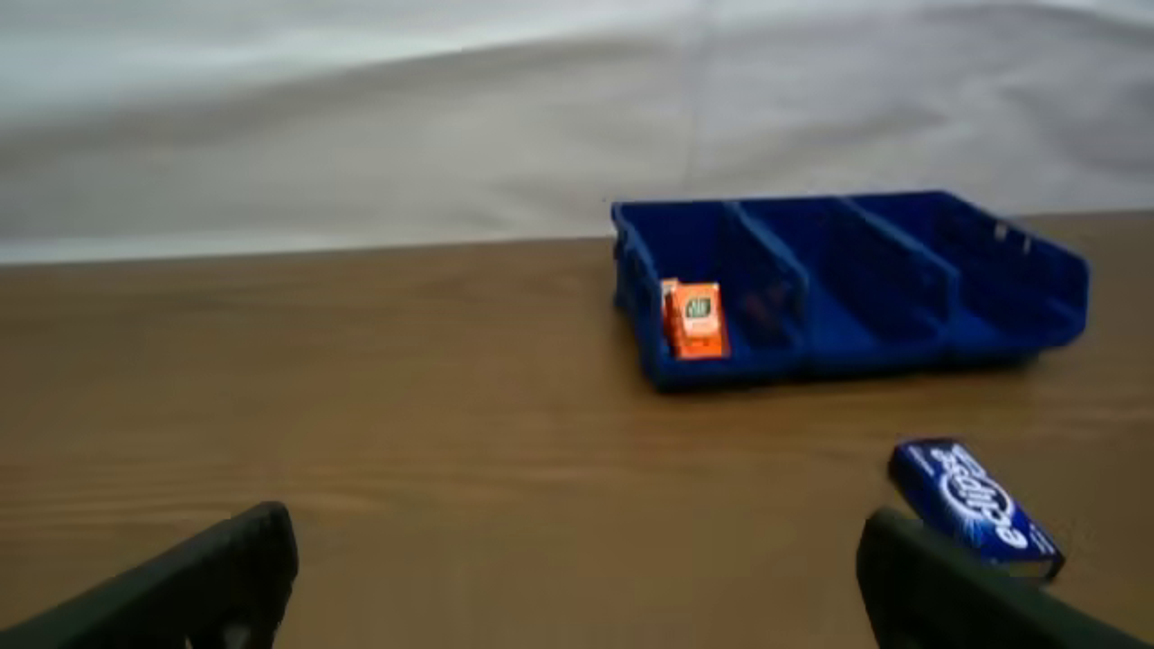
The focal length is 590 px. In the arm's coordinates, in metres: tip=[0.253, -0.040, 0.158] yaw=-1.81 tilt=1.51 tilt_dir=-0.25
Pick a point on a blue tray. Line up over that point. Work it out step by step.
Blue tray: pixel (884, 282)
Spot straight below the gripper: below the image
Error right in the image ≈ 0.221 m
Error up in the image ≈ 0.341 m
Image right, in the arm's axes = (cos(yaw), sin(yaw)) = (cos(-1.81), sin(-1.81)) = (-0.237, -0.972)
Image up, in the arm's axes = (-sin(yaw), cos(yaw)) = (0.972, -0.237)
Move = error right · image right + error up · image up = 0.221 · (-0.237, -0.972) + 0.341 · (0.972, -0.237) = (0.279, -0.296) m
Goal = tip + move = (0.253, -0.040) + (0.279, -0.296) = (0.532, -0.336) m
Distance to move = √(0.279² + (-0.296)²) = 0.407 m
Lined up before moving (within 0.02 m)? 0.407 ≥ 0.02, so no
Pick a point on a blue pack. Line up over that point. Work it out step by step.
Blue pack: pixel (947, 485)
Spot straight below the gripper: below the image
Error right in the image ≈ 0.186 m
Error up in the image ≈ 0.158 m
Image right, in the arm's axes = (cos(yaw), sin(yaw)) = (cos(-1.81), sin(-1.81)) = (-0.237, -0.972)
Image up, in the arm's axes = (-sin(yaw), cos(yaw)) = (0.972, -0.237)
Move = error right · image right + error up · image up = 0.186 · (-0.237, -0.972) + 0.158 · (0.972, -0.237) = (0.109, -0.218) m
Goal = tip + move = (0.253, -0.040) + (0.109, -0.218) = (0.362, -0.258) m
Distance to move = √(0.109² + (-0.218)²) = 0.244 m
Lined up before moving (within 0.02 m)? 0.244 ≥ 0.02, so no
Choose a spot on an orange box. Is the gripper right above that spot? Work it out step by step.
Orange box: pixel (698, 339)
Spot straight below the gripper: below the image
Error right in the image ≈ 0.076 m
Error up in the image ≈ 0.276 m
Image right, in the arm's axes = (cos(yaw), sin(yaw)) = (cos(-1.81), sin(-1.81)) = (-0.237, -0.972)
Image up, in the arm's axes = (-sin(yaw), cos(yaw)) = (0.972, -0.237)
Move = error right · image right + error up · image up = 0.076 · (-0.237, -0.972) + 0.276 · (0.972, -0.237) = (0.250, -0.139) m
Goal = tip + move = (0.253, -0.040) + (0.250, -0.139) = (0.503, -0.179) m
Distance to move = √(0.250² + (-0.139)²) = 0.286 m
Lined up (within 0.02 m)? 0.286 ≥ 0.02, so no
